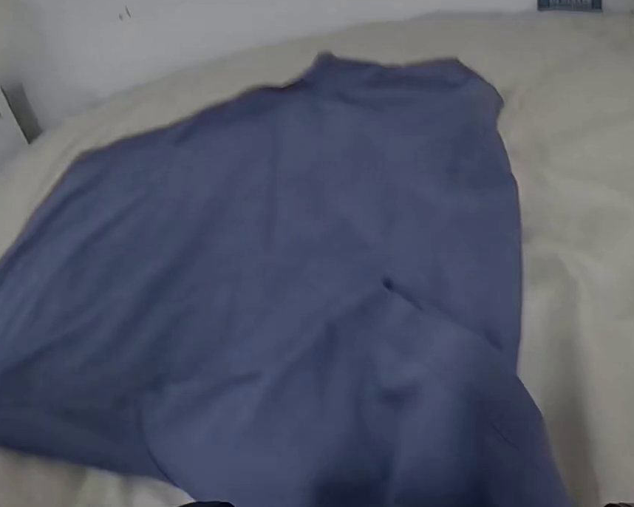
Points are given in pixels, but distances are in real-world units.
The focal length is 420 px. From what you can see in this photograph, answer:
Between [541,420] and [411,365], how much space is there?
6.9 cm

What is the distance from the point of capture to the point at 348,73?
47.6 cm

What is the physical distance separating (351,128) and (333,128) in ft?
0.06

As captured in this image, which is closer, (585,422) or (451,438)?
(585,422)

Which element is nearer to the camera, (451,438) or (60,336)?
(451,438)

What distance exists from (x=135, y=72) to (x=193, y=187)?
1175mm

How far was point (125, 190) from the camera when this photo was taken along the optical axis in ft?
1.51

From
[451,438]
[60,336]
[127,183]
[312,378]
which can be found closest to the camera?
[451,438]

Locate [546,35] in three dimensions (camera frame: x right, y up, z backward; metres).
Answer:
(0.351, 0.379, -0.570)

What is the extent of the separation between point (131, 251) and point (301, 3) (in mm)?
984

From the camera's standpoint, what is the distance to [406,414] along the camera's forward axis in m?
0.18

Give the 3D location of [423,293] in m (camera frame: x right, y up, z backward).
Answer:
(0.054, -0.020, -0.210)

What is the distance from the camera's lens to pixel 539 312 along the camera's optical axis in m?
0.18

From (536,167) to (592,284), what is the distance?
12.1cm

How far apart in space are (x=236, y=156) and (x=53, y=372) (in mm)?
253

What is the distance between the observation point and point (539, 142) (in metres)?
0.30

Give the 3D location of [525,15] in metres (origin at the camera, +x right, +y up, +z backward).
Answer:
(0.454, 0.593, -0.829)

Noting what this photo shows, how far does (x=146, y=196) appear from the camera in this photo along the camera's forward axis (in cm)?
42.6

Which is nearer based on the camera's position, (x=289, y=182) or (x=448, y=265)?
(x=448, y=265)

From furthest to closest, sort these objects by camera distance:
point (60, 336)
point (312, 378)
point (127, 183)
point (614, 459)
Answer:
point (127, 183) → point (60, 336) → point (312, 378) → point (614, 459)

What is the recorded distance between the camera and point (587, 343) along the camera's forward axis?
0.16m

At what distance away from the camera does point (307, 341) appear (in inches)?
9.26

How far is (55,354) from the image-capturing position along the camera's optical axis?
0.29m
